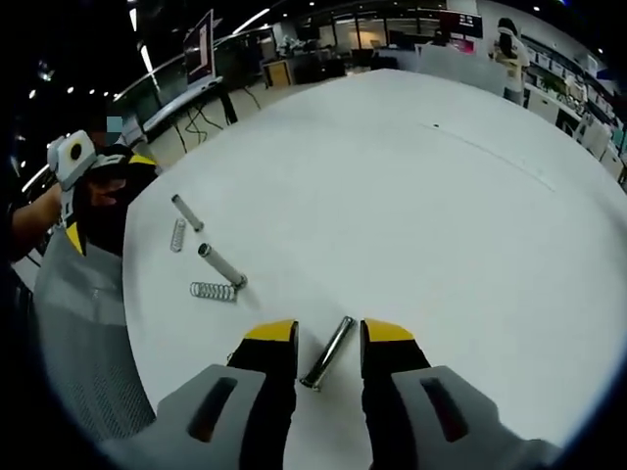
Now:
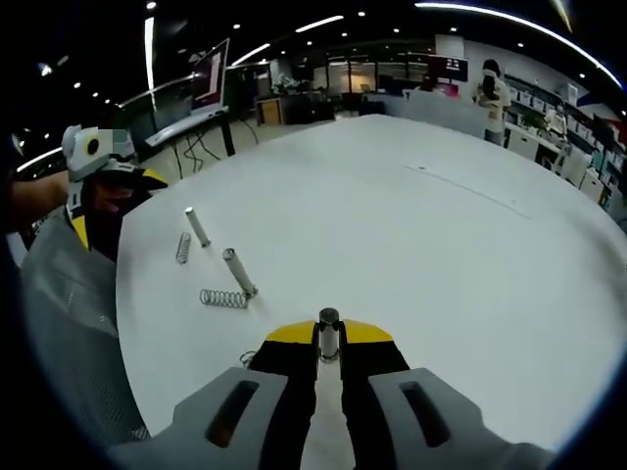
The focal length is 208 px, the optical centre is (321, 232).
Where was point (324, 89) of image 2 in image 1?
[333, 47]
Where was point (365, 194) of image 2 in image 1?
[371, 158]
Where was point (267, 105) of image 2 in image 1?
[274, 67]
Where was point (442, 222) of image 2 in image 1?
[459, 194]
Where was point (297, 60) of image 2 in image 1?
[301, 21]
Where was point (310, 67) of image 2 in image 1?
[315, 26]
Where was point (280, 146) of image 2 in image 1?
[282, 109]
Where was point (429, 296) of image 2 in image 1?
[437, 290]
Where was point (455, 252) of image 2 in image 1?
[472, 233]
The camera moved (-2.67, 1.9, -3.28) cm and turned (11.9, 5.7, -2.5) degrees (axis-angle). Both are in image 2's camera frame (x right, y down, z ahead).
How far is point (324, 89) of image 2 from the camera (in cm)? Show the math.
Same point in image 1: (333, 47)
Lens distortion: too large to triangulate
Depth by eye ≈ 416.9 cm
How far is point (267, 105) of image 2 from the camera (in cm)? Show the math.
Same point in image 1: (274, 67)
Lens distortion: too large to triangulate
Depth by eye ≈ 407.7 cm
